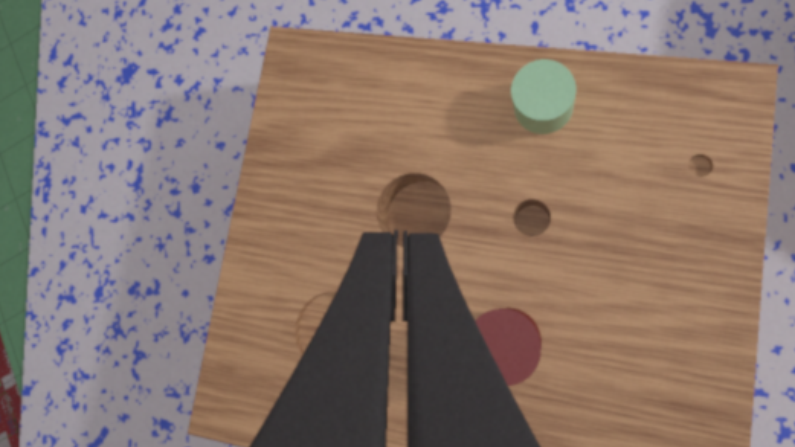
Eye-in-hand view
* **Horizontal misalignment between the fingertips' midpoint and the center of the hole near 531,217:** 3.0 centimeters
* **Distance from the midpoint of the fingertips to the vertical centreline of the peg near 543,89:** 6.3 centimeters
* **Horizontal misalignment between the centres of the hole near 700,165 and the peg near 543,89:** 5.2 centimeters
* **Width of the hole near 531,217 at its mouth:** 1.2 centimeters
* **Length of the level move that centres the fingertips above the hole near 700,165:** 8.4 centimeters
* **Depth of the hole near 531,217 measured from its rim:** 1.6 centimeters
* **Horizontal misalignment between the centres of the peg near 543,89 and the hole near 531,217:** 3.8 centimeters
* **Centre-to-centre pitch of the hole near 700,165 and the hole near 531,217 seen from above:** 5.5 centimeters
